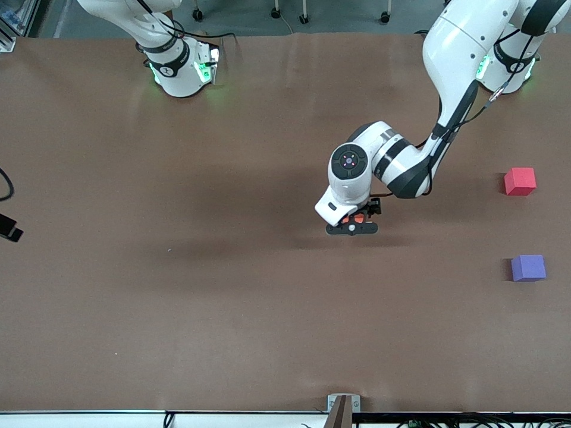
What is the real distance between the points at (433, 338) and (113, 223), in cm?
95.8
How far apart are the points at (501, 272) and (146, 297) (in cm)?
97.0
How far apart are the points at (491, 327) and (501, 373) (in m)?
0.110
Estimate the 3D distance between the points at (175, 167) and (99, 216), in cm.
25.5
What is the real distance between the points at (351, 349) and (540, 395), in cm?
47.4
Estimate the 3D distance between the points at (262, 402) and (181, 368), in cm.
22.8
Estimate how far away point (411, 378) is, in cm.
98.3
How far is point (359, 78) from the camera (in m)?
1.299
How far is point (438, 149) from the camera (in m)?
0.732
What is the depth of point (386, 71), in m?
1.301
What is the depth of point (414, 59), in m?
1.332
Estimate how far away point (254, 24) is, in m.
2.452
